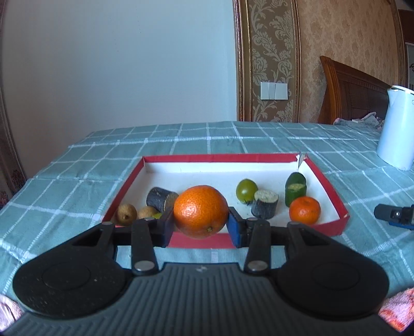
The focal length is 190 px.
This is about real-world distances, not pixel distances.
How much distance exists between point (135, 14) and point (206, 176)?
2.645 feet

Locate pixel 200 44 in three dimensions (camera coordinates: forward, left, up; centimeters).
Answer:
(75.1, 0.3, 53.7)

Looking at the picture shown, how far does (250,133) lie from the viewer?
0.570m

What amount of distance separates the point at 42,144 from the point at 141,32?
74.0cm

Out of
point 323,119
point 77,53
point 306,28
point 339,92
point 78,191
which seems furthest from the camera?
point 323,119

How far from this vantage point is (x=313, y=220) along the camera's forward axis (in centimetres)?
20.9

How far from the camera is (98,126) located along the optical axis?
0.806 meters

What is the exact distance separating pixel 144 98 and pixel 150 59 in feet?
0.616

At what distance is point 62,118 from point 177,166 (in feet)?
2.492

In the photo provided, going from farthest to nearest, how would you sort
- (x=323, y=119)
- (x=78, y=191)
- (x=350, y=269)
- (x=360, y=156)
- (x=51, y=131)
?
(x=323, y=119)
(x=51, y=131)
(x=360, y=156)
(x=78, y=191)
(x=350, y=269)

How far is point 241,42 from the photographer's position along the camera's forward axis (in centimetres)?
73.0

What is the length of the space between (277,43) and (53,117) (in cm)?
116.2

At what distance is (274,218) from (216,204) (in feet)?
0.512

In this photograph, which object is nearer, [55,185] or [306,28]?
[55,185]

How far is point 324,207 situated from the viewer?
0.819 ft

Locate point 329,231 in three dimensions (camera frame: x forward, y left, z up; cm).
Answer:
(19.5, -16.3, -8.6)

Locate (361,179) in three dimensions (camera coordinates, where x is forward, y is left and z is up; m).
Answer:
(0.307, -0.345, -0.034)

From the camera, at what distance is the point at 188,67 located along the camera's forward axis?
78.7 centimetres

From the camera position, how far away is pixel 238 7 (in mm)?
650

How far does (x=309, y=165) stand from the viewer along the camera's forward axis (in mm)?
323

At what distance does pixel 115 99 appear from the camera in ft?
2.552

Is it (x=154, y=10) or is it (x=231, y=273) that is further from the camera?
(x=154, y=10)
